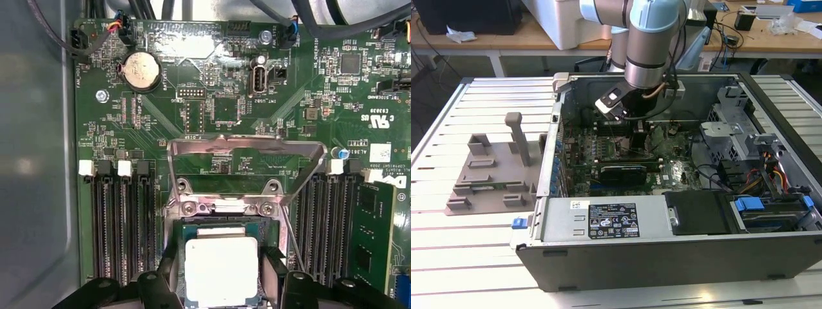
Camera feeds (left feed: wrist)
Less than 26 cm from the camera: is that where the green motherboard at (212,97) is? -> Yes.
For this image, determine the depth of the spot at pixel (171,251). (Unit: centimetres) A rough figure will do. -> The camera is 14 cm from the spot at pixel (171,251).
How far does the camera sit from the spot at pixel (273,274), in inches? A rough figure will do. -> 5 in or so.
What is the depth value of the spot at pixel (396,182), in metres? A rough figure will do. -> Approximately 0.16 m.
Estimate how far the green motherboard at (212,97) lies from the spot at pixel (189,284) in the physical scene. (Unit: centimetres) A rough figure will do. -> ~11 cm
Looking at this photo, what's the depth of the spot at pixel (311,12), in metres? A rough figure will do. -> Maybe 0.12 m.
